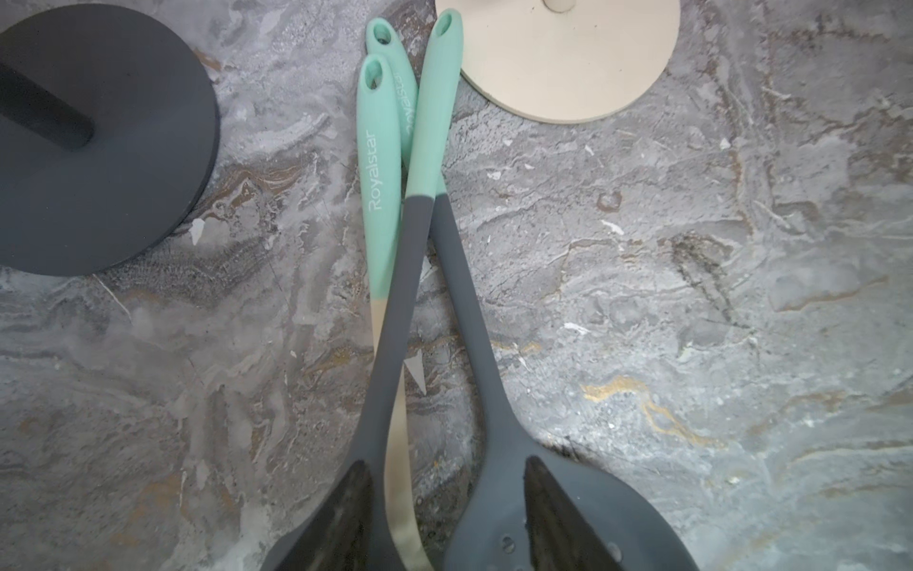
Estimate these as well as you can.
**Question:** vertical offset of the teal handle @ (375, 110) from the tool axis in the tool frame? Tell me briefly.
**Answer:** Estimate: 92 mm up.

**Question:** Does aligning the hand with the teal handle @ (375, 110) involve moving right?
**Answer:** no

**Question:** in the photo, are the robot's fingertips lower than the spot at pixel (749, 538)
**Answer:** No.

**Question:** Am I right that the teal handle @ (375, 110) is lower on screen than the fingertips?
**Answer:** No.

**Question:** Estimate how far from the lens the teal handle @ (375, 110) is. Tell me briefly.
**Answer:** Around 147 mm.

